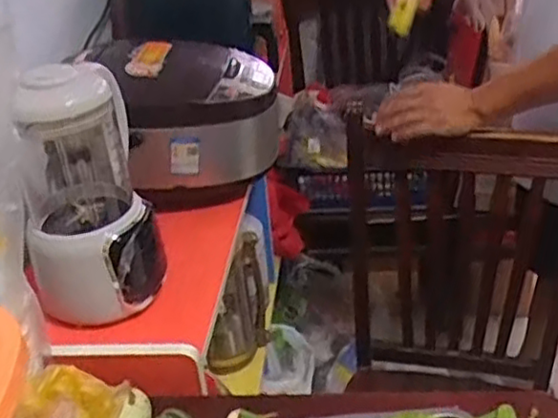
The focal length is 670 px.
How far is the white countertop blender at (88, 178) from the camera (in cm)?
86.3
